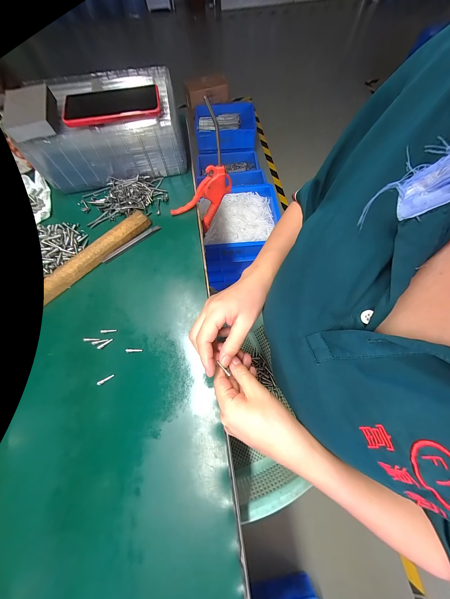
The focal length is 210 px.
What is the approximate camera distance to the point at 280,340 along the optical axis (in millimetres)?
215

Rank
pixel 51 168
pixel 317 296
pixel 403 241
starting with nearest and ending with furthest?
1. pixel 403 241
2. pixel 317 296
3. pixel 51 168

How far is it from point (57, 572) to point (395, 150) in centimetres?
53.6

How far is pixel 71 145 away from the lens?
1.140ft

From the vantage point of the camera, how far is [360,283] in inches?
6.43

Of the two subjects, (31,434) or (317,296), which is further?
(31,434)

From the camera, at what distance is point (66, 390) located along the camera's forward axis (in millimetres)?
303

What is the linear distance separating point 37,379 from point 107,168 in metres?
0.387

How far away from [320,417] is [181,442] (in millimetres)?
189

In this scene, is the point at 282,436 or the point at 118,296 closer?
the point at 282,436

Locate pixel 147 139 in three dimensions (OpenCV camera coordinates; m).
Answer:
(-0.137, -0.282, 0.364)

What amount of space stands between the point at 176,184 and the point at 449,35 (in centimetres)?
40.1

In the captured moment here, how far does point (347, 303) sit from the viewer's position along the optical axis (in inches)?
6.75

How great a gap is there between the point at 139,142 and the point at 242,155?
4.016ft

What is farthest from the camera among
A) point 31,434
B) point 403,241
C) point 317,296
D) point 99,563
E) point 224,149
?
point 224,149

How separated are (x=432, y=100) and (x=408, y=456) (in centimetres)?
24.3

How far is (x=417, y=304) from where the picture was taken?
0.140 meters

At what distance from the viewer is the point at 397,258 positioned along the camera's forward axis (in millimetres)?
130

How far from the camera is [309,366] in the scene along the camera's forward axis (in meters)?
0.192

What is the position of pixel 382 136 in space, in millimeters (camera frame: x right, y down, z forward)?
(128, -133, 168)

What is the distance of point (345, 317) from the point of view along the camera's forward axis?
0.574ft

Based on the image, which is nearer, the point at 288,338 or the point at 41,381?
the point at 288,338

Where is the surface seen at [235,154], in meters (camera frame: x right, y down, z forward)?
(0.067, -0.950, 1.349)
